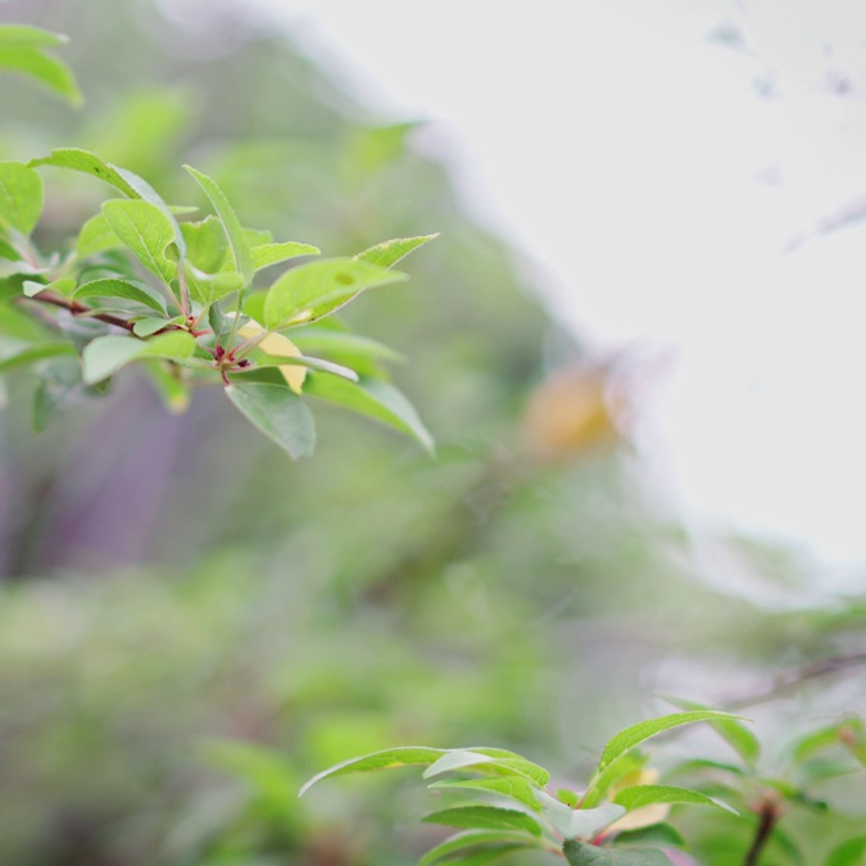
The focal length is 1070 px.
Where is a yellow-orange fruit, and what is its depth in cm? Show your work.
Location: (568, 415)
Opposite edges: (533, 454), (606, 377)
Apparent size = sqrt((606 - 533)^2 + (454 - 377)^2) = 106 px
True size: about 3.1 cm
Distance from the camera = focal length * true size / apparent size = 1070 * 3.1 / 106 = 31.3 cm
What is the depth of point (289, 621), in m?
0.352
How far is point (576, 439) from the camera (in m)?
0.309
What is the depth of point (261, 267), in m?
0.124
